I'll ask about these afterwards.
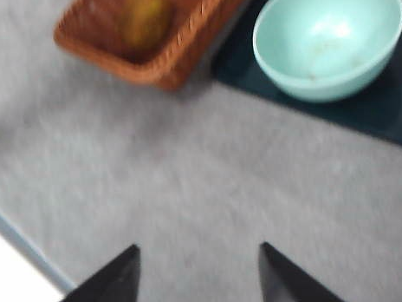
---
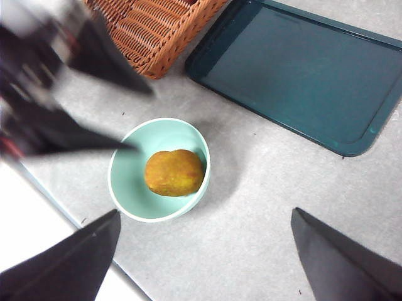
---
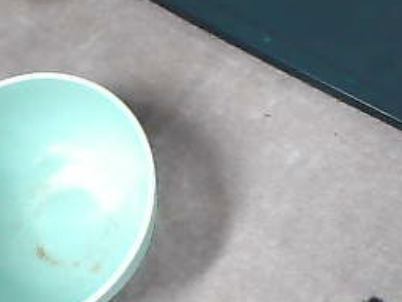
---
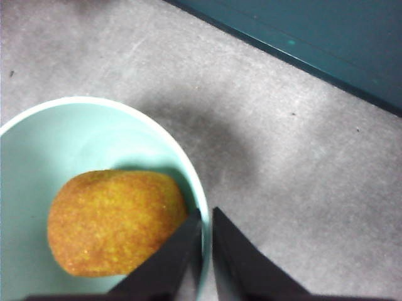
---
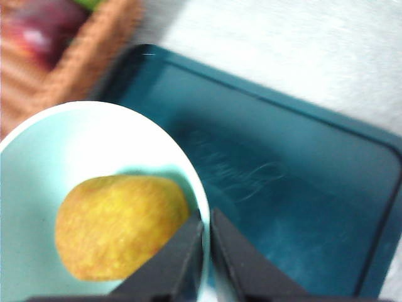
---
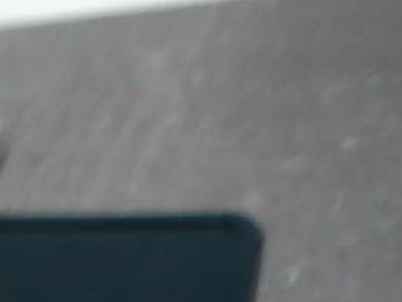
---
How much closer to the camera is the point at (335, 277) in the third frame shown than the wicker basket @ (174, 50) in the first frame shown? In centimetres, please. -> 5.5 centimetres
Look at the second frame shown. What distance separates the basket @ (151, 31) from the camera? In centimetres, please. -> Around 45.2 centimetres
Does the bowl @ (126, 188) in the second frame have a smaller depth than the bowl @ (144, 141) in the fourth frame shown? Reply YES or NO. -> NO
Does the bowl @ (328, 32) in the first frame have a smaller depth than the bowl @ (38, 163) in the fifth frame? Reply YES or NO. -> NO
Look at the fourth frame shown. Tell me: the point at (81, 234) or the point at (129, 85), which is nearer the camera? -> The point at (81, 234)
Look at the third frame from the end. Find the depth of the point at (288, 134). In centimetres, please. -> Around 16.0 centimetres
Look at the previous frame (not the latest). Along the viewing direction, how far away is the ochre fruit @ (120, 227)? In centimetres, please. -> Around 12.0 centimetres
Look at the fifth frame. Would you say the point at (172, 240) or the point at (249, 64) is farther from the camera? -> The point at (249, 64)
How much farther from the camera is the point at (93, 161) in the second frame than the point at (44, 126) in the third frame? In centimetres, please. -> 5.5 centimetres
